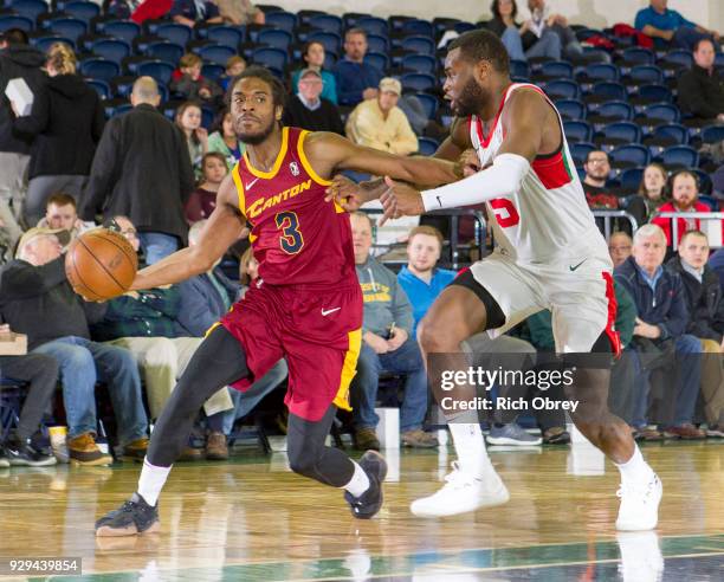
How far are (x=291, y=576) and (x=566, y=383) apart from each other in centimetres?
184

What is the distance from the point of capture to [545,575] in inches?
147

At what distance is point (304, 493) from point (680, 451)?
3541 millimetres

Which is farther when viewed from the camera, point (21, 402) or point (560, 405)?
point (560, 405)

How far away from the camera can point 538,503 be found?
19.1 ft

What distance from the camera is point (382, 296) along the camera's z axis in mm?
9141

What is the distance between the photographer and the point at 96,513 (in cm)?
542

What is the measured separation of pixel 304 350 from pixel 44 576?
1.56m

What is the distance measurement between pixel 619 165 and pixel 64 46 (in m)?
6.89

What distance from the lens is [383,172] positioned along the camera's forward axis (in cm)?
493

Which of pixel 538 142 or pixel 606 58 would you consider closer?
pixel 538 142

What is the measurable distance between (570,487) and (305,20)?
11.0m

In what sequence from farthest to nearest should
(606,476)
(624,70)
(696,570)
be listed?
(624,70) → (606,476) → (696,570)

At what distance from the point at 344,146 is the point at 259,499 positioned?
1815 millimetres

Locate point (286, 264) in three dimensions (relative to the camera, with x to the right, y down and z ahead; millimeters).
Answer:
(-282, -100, 5043)

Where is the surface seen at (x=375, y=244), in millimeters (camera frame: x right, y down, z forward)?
(107, -369, 10609)

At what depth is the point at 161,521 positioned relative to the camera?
5230mm

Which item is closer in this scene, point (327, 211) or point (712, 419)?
point (327, 211)

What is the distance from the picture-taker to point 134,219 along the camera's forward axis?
9.29 m

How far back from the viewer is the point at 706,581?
3.57m

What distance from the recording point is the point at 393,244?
35.2 feet

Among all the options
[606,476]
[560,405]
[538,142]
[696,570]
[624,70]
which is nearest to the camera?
[696,570]

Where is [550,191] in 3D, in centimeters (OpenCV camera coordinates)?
(71, -38, 507)
